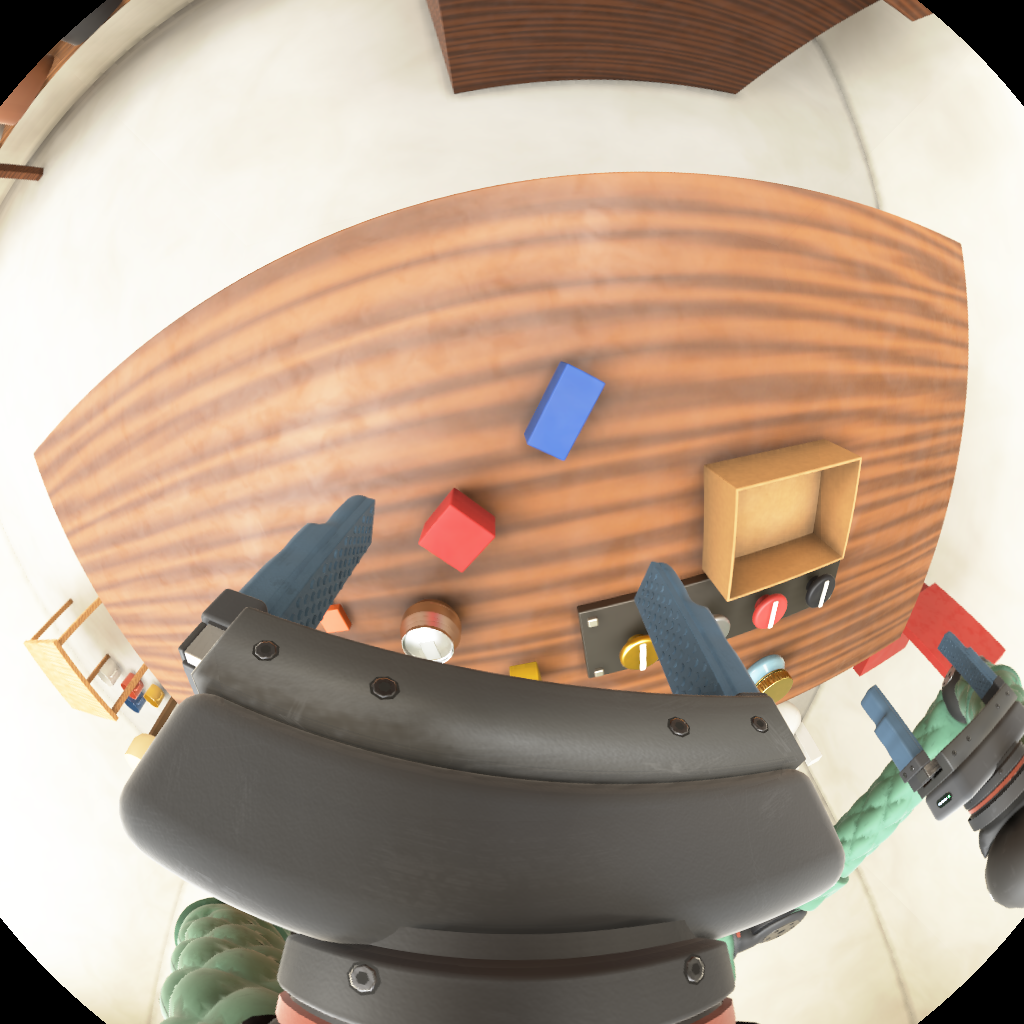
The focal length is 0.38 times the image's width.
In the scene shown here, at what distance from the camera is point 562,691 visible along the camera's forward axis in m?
0.062

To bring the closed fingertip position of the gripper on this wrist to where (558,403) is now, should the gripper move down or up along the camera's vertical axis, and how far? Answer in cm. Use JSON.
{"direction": "up", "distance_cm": 8.8}

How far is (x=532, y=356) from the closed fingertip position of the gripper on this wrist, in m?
0.171

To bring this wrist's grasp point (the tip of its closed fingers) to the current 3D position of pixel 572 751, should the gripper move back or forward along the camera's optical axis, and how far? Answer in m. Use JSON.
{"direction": "back", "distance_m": 0.101}

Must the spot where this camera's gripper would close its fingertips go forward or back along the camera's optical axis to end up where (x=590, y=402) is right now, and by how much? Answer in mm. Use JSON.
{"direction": "forward", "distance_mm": 103}

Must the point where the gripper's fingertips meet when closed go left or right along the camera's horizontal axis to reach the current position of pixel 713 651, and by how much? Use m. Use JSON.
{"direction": "right", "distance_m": 0.060}

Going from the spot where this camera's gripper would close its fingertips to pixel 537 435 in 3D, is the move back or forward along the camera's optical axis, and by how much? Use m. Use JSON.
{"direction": "forward", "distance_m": 0.111}

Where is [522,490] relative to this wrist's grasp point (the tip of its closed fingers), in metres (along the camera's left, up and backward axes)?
(-0.008, 0.033, -0.158)

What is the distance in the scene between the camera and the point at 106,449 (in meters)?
0.262

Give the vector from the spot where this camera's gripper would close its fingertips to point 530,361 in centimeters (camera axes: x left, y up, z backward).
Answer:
(-1.3, 12.4, -11.5)

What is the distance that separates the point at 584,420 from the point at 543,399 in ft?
0.110

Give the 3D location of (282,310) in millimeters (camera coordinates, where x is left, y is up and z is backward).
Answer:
(174, 153, -236)

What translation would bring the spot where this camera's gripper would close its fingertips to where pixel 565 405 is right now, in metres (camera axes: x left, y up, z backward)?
(-0.035, 0.087, -0.103)

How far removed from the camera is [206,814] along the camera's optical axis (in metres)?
0.025

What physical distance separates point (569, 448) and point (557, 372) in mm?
54

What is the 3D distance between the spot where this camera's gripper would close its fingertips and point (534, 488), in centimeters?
16.3

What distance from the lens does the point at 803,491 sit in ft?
1.049

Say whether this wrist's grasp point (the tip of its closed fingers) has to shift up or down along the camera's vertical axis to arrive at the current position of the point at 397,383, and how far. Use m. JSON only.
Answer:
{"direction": "up", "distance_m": 0.110}

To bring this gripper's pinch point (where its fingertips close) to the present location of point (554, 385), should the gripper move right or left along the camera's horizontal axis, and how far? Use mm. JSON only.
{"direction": "right", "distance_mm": 28}

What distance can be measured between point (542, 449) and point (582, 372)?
5.9 cm
